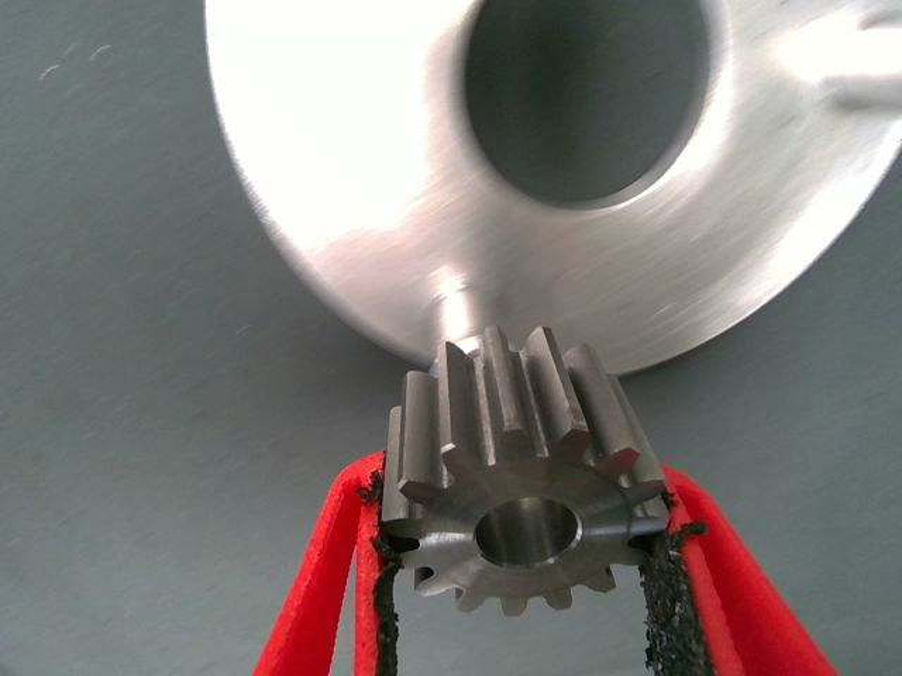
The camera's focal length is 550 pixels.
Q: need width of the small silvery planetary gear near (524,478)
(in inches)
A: About 1.5 inches
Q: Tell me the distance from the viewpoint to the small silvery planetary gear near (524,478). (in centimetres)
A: About 7.4 centimetres
